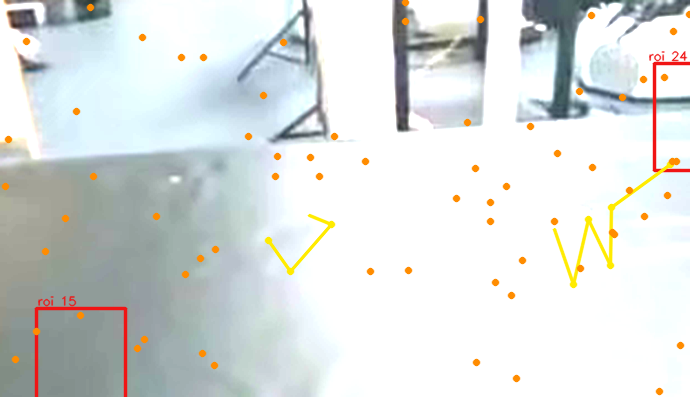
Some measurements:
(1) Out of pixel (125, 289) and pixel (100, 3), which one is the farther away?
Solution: pixel (100, 3)
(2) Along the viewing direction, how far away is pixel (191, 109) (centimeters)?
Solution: 306.8 cm
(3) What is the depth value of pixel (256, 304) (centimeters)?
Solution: 39.4 cm
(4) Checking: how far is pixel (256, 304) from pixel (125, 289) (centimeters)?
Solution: 8.3 cm
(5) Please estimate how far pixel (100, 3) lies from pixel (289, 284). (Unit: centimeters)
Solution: 491.1 cm
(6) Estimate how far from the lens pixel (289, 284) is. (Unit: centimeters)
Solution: 41.0 cm
